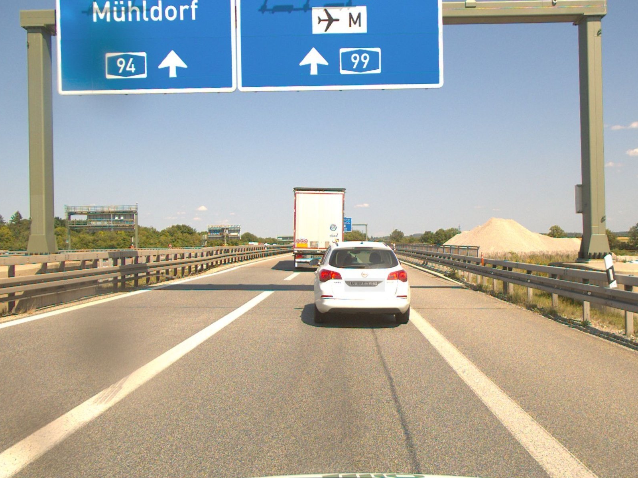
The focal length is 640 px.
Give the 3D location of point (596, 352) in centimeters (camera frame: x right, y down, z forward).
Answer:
(376, 146, 861)

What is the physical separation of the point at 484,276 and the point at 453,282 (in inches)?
42.8

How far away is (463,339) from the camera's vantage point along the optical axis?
32.3 ft

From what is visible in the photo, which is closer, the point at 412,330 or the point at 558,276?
the point at 412,330

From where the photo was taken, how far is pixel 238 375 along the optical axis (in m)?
7.32

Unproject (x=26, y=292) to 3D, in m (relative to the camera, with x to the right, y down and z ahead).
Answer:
(-6.81, 1.19, 15.21)

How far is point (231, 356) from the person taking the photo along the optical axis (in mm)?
8454

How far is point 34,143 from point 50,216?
1857 millimetres

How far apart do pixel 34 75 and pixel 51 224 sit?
3691 mm

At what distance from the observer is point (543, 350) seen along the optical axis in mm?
8711

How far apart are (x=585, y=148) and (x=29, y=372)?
47.7ft

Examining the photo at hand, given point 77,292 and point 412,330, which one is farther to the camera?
point 77,292

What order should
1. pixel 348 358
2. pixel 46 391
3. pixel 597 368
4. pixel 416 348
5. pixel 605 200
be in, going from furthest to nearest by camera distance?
1. pixel 605 200
2. pixel 416 348
3. pixel 348 358
4. pixel 597 368
5. pixel 46 391

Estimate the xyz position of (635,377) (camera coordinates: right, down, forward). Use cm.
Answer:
(352, 148, 708)

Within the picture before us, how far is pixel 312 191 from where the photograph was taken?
32.0 metres

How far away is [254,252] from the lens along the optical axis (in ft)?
163

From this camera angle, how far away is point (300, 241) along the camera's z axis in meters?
32.0

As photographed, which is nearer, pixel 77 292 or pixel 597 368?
pixel 597 368

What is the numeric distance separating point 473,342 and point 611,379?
2761 mm

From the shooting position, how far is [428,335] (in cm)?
1017

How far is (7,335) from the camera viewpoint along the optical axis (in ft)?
34.3

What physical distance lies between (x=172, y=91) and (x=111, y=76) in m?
1.61

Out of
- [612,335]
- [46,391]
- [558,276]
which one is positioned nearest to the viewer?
[46,391]
